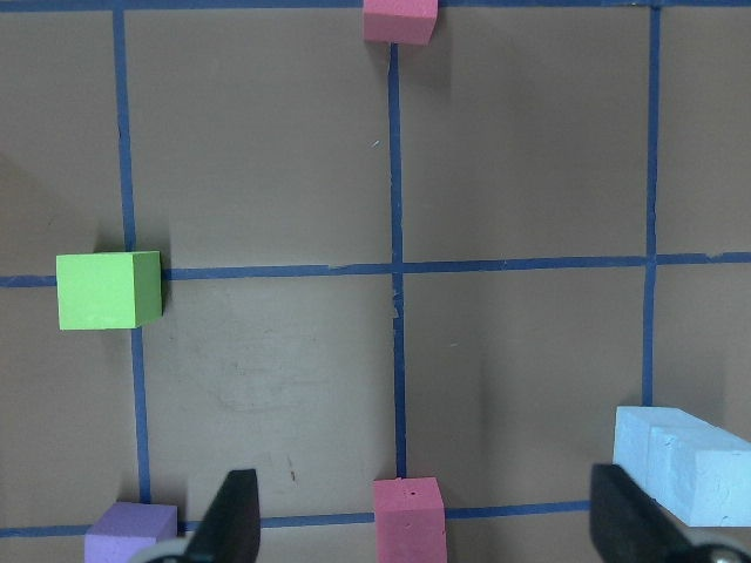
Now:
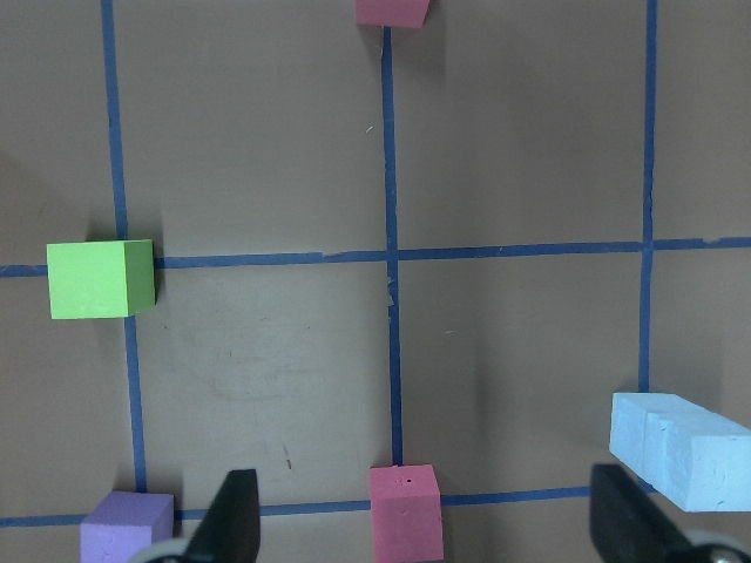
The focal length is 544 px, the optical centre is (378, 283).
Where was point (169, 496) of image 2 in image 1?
[173, 507]
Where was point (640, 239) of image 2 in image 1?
[643, 254]
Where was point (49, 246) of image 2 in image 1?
[59, 257]
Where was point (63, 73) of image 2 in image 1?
[75, 86]
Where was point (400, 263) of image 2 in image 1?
[405, 276]
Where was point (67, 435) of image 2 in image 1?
[72, 445]
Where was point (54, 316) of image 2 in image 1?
[62, 326]
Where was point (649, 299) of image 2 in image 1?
[652, 313]
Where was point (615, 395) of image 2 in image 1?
[618, 409]
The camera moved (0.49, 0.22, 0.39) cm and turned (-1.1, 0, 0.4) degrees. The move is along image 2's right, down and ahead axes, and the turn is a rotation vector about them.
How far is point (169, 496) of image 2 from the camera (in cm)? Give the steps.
Match in image 1: (173, 507)
Lens distortion: small
Corrected for the turn = (173, 507) rotated by (1.1, 0, -0.4) degrees = (176, 496)
Parallax in x = 176 - 169 = 7 px, too small to triangulate
Depth by eye ~ 51.0 cm
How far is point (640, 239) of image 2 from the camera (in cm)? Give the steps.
Match in image 1: (643, 254)
Lens distortion: small
Corrected for the turn = (643, 254) rotated by (1.1, 0, -0.4) degrees = (643, 242)
Parallax in x = 643 - 640 = 3 px, too small to triangulate
Depth by eye ~ 51.3 cm
